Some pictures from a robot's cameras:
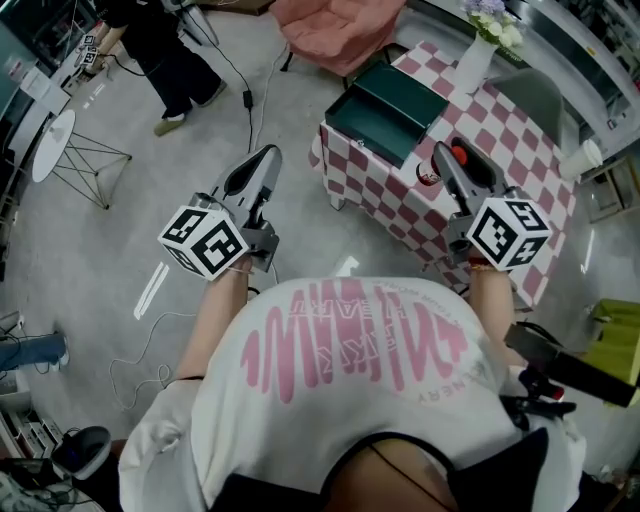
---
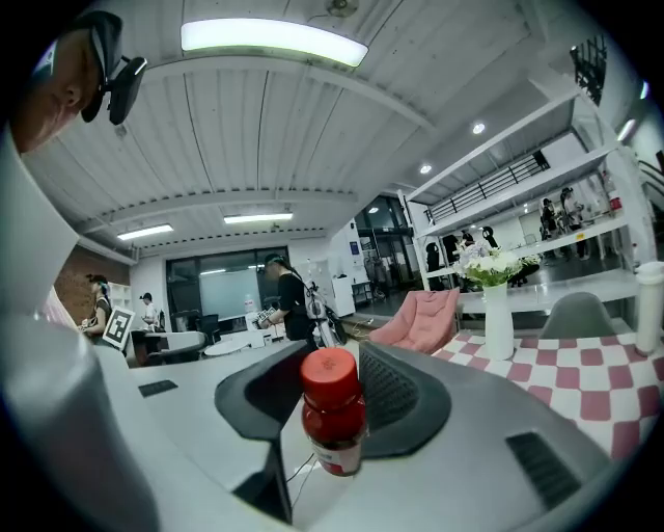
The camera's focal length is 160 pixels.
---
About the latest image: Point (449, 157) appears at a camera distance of 4.40 m.
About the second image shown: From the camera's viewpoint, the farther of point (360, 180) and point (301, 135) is point (360, 180).
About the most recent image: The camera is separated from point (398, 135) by 1.71 m.
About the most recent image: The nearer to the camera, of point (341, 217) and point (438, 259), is point (438, 259).
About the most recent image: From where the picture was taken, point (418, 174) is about 5.87 m away.
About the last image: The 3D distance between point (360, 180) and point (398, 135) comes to 1.09 m.
